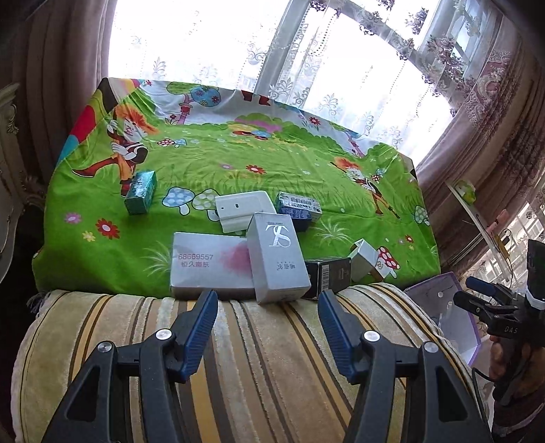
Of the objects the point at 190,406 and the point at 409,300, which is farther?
the point at 409,300

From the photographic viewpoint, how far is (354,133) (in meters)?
0.792

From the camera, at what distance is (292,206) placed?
0.334 metres

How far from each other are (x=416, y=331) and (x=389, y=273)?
183mm

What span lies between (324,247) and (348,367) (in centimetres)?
27.6

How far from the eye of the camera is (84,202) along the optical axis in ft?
0.656

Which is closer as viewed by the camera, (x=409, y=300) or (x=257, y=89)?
(x=409, y=300)

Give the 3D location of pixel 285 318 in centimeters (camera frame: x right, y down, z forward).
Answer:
(1.1, 8.4, 17.5)

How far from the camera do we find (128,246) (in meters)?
0.218

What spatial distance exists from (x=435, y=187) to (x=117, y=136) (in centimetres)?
138.5

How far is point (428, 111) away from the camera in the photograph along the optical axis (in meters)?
0.781

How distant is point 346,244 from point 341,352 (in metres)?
0.303

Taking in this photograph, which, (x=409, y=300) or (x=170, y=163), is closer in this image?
(x=409, y=300)

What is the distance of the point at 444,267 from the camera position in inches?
44.59

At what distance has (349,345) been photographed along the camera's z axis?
69 millimetres

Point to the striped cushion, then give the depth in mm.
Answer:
(263, 362), 126 mm

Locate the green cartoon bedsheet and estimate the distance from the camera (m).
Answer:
[256, 155], 0.467 m

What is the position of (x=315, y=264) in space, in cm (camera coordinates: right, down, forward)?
(4.3, 4.2, 20.8)

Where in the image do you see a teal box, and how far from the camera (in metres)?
[141,192], 0.244 metres

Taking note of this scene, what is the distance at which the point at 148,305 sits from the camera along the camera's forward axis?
6.06 inches

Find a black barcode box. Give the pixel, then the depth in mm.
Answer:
(328,276), 218 mm

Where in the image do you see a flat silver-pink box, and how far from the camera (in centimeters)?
(211,265), 20.6 centimeters
